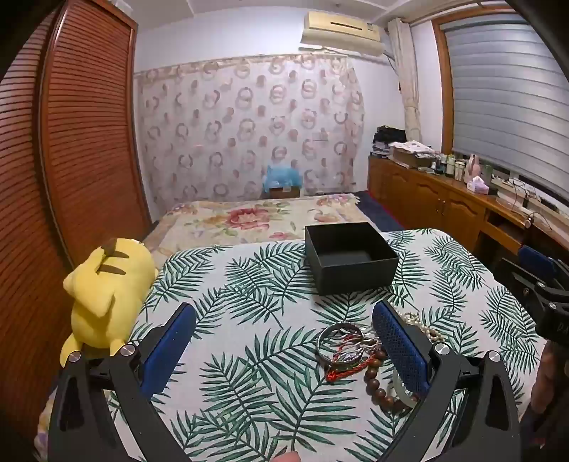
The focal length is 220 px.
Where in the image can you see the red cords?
(337,375)

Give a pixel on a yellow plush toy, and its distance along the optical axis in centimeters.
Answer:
(103,291), 40.5 centimeters

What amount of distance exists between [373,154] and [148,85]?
2.510 m

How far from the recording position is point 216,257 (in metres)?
0.419

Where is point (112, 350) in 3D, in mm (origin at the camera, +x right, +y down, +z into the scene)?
(-420, 266, 358)

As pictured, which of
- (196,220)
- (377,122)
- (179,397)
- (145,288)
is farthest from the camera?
(377,122)

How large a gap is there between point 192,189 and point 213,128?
0.651 meters

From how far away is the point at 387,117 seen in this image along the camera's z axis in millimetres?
1952

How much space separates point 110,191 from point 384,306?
1170mm

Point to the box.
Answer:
(350, 258)

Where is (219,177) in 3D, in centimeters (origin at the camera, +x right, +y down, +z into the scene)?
(-64.3, -63.9, 205.6)

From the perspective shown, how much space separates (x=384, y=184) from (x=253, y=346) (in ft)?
7.095

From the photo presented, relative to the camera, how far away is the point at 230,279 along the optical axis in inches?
14.28

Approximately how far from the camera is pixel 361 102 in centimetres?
185.0

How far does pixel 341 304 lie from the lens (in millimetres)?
305

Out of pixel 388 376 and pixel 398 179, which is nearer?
pixel 388 376

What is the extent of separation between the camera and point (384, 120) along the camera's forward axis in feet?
6.462

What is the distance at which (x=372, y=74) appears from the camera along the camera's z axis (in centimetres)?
170.4

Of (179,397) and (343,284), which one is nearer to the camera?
(179,397)

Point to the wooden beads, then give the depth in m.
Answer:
(377, 386), 0.180 m

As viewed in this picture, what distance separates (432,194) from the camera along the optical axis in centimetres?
135.5
